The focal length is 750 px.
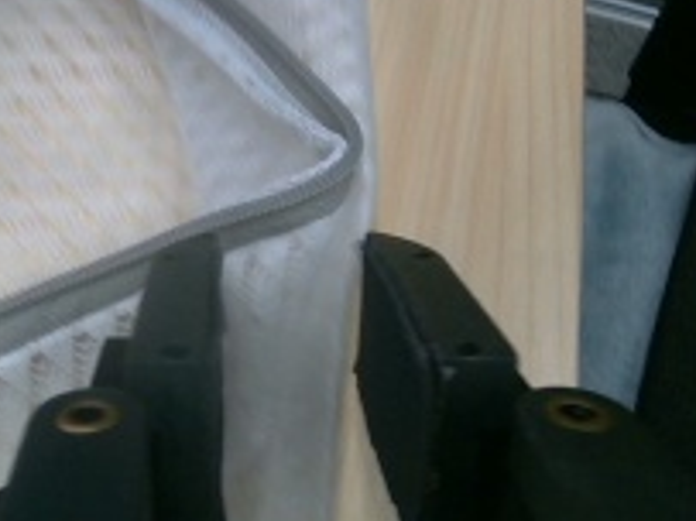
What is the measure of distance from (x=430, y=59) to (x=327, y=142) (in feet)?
0.162

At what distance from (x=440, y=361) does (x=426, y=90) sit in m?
0.095

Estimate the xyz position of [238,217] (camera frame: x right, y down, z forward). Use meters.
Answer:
(-0.016, -0.006, 0.107)

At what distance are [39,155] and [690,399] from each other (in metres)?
0.152

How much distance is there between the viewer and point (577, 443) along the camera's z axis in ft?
0.222

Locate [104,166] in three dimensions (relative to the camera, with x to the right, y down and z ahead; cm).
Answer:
(-4.5, -1.8, 13.3)

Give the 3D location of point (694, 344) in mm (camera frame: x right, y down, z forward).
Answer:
(80, 20, 191)

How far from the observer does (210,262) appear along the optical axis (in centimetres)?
9.6

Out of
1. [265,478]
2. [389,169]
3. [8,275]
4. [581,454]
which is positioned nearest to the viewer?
[581,454]

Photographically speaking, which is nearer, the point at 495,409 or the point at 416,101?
the point at 495,409

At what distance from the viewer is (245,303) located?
0.101 m

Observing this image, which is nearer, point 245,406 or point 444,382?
point 444,382

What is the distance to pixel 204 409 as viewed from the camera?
0.072m

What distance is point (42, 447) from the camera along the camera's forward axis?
0.199ft

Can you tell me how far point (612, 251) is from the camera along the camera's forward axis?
0.680 feet

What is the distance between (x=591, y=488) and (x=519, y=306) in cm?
8.0

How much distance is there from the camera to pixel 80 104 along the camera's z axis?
0.449ft

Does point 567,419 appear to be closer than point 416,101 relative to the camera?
Yes

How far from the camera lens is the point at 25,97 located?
0.438ft

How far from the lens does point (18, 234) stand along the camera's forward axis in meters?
0.123

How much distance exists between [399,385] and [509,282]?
6.4cm

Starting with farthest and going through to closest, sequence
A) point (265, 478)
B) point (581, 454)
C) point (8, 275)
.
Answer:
1. point (8, 275)
2. point (265, 478)
3. point (581, 454)

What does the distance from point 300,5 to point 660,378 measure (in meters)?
0.118
